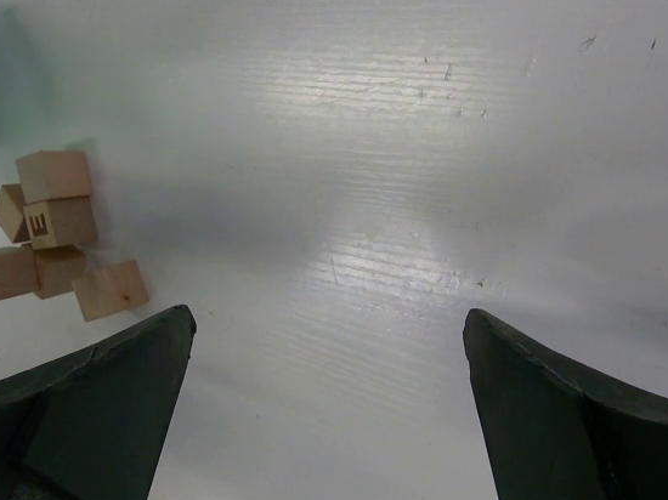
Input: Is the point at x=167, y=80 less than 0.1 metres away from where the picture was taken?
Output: no
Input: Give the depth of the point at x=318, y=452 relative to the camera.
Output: approximately 0.268 metres
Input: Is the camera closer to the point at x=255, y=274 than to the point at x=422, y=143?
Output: no
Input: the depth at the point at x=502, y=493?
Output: approximately 0.111 metres
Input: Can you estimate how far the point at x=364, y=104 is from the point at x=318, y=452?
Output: approximately 0.189 metres
